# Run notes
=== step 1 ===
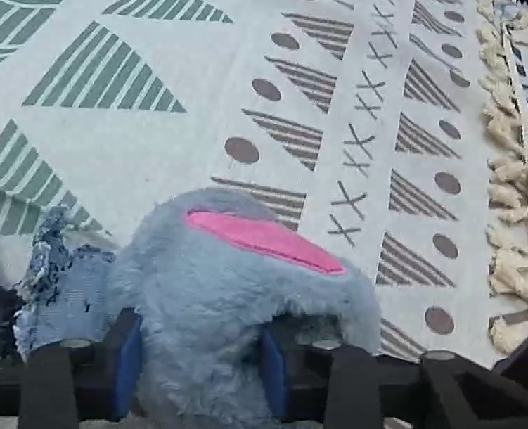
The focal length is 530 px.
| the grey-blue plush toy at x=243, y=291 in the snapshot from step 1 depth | 0.128 metres |
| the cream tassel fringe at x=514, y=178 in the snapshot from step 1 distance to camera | 0.310 metres |
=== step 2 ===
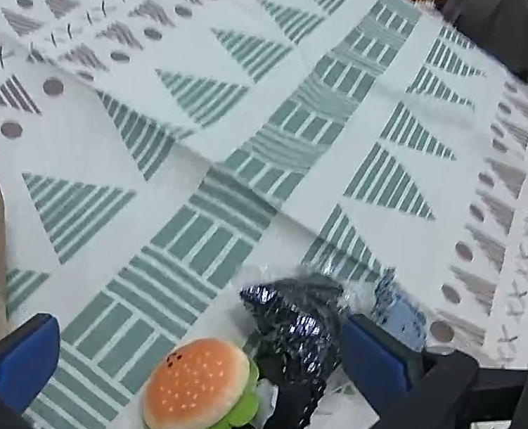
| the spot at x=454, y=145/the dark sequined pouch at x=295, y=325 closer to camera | the dark sequined pouch at x=295, y=325 |
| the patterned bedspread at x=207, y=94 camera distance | 0.411 metres |
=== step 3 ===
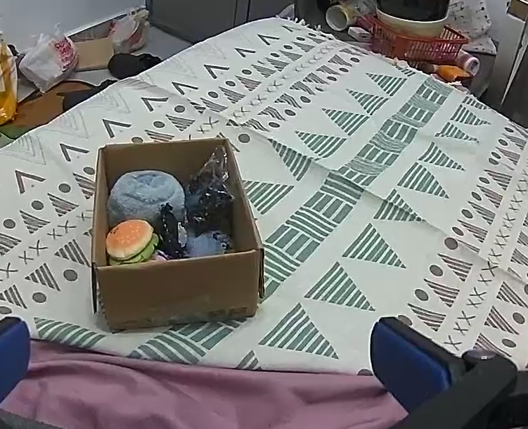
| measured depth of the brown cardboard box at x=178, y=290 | 0.471 metres |
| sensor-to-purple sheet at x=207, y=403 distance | 0.456 metres |
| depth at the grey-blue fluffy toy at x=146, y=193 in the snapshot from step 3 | 0.551 metres |
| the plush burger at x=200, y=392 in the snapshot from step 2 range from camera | 0.231 metres |
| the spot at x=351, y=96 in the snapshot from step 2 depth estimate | 0.449 metres |
